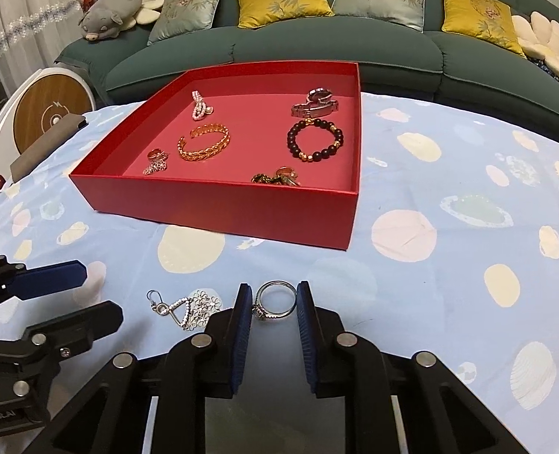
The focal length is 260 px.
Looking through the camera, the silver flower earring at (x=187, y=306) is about 15.0 cm away.
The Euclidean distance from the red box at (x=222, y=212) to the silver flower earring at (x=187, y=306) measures 6.3 cm.
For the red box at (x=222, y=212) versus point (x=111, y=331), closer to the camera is point (x=111, y=331).
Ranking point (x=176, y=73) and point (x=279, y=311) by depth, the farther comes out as point (x=176, y=73).
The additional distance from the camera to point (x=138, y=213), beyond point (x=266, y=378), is 7.5 cm.
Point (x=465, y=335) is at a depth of 11.5 cm.
